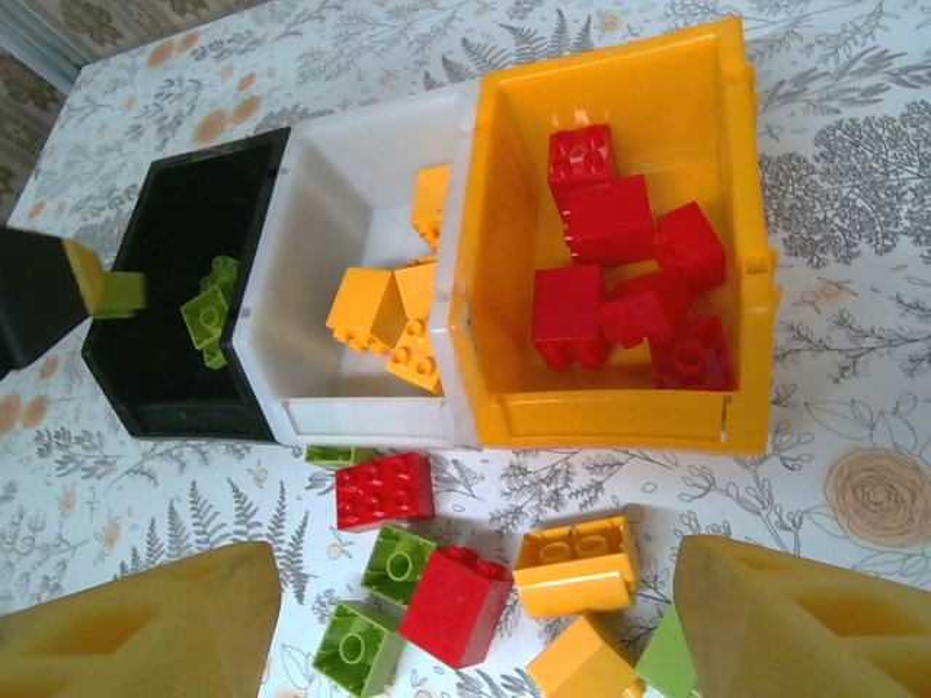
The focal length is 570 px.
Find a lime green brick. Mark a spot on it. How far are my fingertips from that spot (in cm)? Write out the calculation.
Where the fingertips would meet: pixel (477, 564), depth ≈ 9.3 cm
Lime green brick: pixel (357, 655), depth ≈ 26.5 cm
Forward = object depth − fingertip depth = 26.5 − 9.3 = 17.2 cm
Right of the fingertips ≈ -5.4 cm
Down from the fingertips ≈ 10.8 cm
Straight-line distance = √(forward² + right² + down²) = √(17.2² + (-5.4)² + 10.8²) = 21.0 cm
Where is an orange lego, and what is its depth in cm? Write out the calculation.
Position in the image: (576, 567)
Edge pixels: (515, 582), (636, 559)
Size in pixels = √((636 − 515)² + (582 − 559)²) = 123 px
Actual size ≈ 5.0 cm
Distance from the camera = focal length × actual size / size in pixels = 570 × 5.0 / 123 = 23.2 cm
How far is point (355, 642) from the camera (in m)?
0.268
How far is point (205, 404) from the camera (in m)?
0.325
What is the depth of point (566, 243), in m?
0.287
